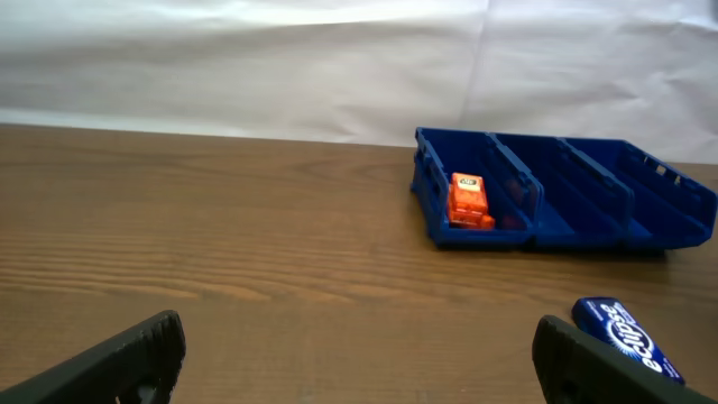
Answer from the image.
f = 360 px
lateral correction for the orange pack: right
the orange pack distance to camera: 403 mm
